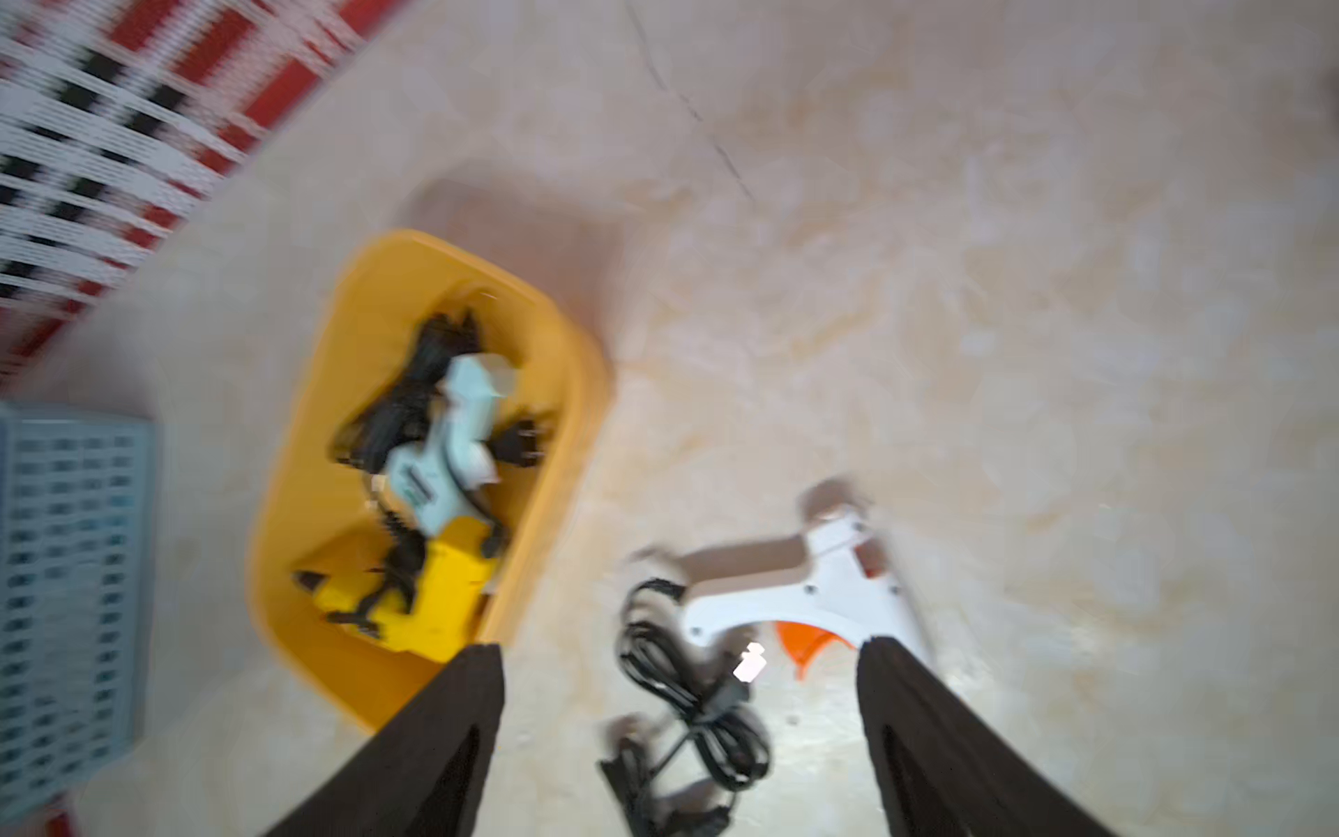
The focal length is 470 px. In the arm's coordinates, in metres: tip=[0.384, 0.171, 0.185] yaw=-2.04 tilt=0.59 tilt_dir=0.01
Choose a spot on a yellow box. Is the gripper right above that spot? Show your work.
Yellow box: pixel (411, 277)
Going straight down, the gripper lands at: (766, 528)
Error right in the picture ≈ -0.204 m
Error up in the picture ≈ 0.134 m
Picture right, in the arm's axes = (cos(yaw), sin(yaw)) = (cos(-2.04), sin(-2.04)) = (-0.452, -0.892)
Picture up, in the arm's axes = (-sin(yaw), cos(yaw)) = (0.892, -0.452)
Move = error right · picture right + error up · picture up = -0.204 · (-0.452, -0.892) + 0.134 · (0.892, -0.452) = (0.212, 0.121) m
Target = tip + move = (0.384, 0.171) + (0.212, 0.121) = (0.596, 0.292) m
Distance to move = √(0.212² + 0.121²) = 0.244 m
Lined up (within 0.02 m)? 0.244 ≥ 0.02, so no
